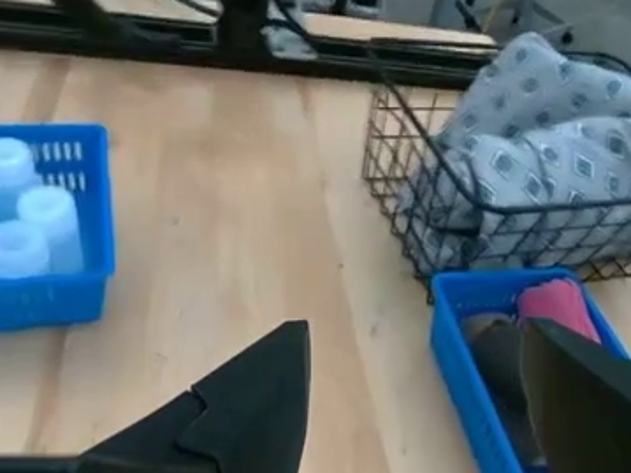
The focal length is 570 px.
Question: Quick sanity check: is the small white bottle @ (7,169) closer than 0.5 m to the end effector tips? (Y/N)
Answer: Y

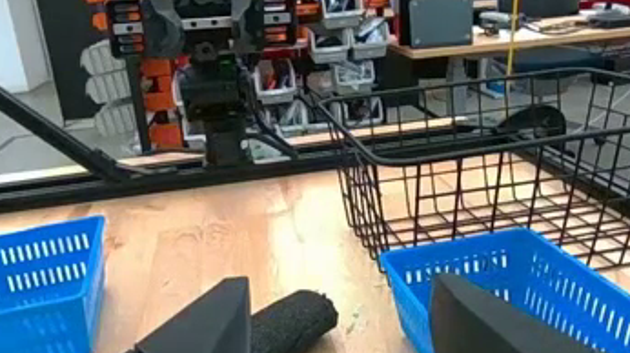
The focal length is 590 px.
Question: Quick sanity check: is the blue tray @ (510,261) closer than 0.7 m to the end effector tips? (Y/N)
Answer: Y

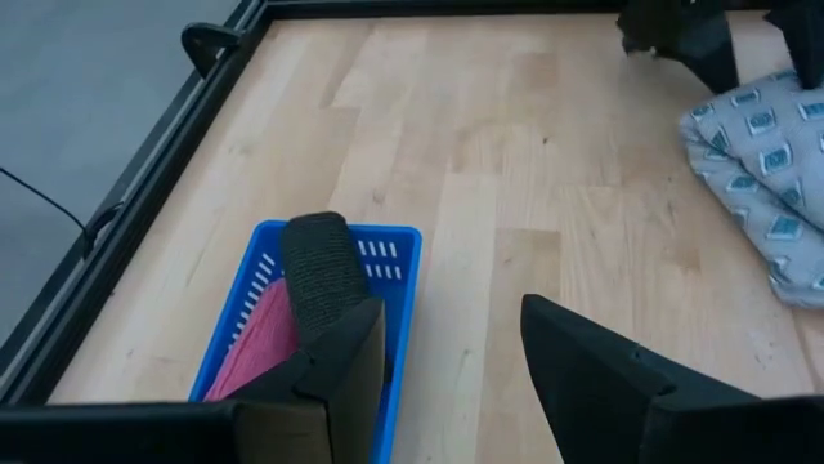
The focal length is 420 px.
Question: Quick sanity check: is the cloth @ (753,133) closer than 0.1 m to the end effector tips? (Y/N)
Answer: N

